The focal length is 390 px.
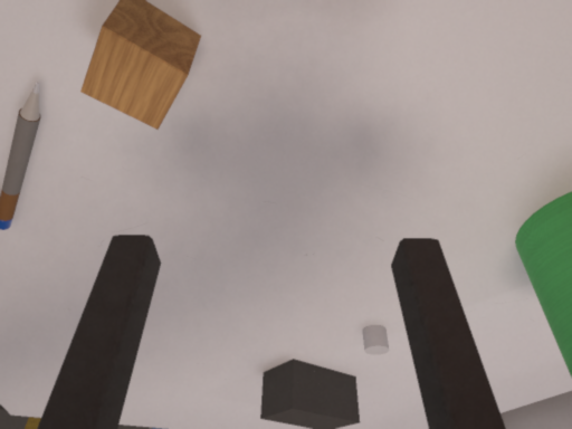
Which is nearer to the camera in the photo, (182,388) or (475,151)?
(475,151)

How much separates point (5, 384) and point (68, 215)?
0.40m

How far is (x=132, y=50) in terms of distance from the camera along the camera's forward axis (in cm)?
11.6

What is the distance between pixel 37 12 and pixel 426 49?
136 mm

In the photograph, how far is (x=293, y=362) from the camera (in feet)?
1.27

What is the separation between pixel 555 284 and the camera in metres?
0.19

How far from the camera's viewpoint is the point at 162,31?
126mm

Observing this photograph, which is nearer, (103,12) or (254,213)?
(103,12)

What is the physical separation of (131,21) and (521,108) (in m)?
0.15

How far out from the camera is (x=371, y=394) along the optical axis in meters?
0.48

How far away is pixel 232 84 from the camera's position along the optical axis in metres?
0.15

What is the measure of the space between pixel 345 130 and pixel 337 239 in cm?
8.1

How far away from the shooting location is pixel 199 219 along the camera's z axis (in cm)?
22.0

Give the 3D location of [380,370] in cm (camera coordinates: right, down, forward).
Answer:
(9.9, 16.3, 40.9)

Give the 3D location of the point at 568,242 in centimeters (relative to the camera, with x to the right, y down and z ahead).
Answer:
(13.5, 1.4, 18.7)

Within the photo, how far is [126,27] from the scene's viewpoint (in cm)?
11.7

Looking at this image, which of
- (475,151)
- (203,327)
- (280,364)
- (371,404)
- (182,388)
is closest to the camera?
(475,151)
